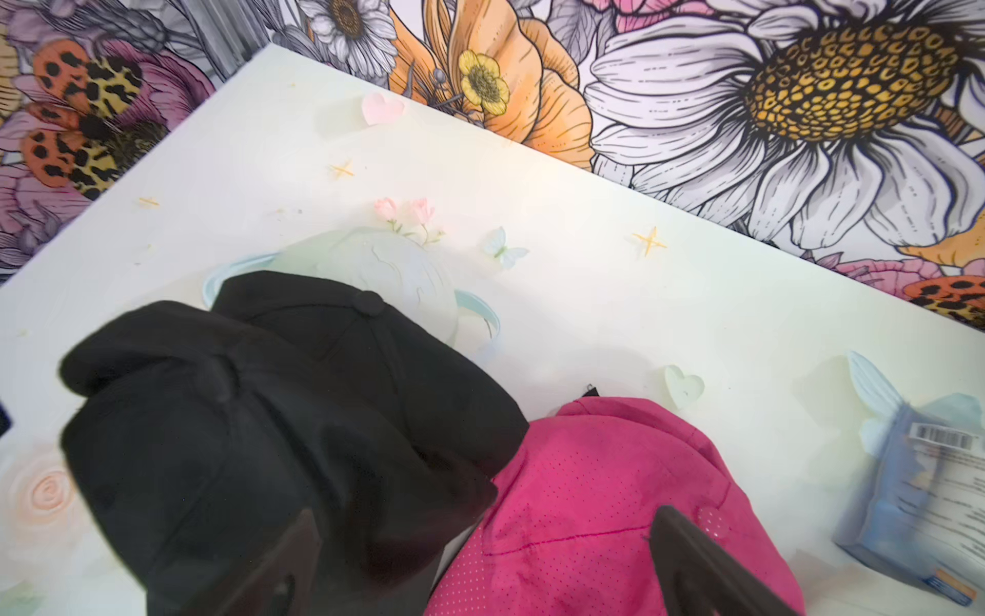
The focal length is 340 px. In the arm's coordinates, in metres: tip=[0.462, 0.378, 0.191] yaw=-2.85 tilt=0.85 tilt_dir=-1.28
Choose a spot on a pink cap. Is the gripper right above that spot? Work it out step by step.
Pink cap: at (555, 555)
Going straight down, the gripper lands at: (484, 489)
Offset right in the image ≈ 0.040 m
Offset up in the image ≈ -0.028 m
Image right, in the arm's axes = (cos(yaw), sin(yaw)) = (cos(-2.85), sin(-2.85)) = (-0.958, -0.287)
Image up, in the arm's axes = (-sin(yaw), cos(yaw)) = (0.287, -0.958)
Move = offset right × image right + offset up × image up = 0.040 × (-0.958, -0.287) + (-0.028) × (0.287, -0.958) = (-0.046, 0.015) m
Target = tip + move = (0.462, 0.378) + (-0.046, 0.015) = (0.416, 0.393) m
Distance to move = √((-0.046)² + 0.015²) = 0.048 m
Lined up (within 0.02 m)? 0.048 ≥ 0.02, so no
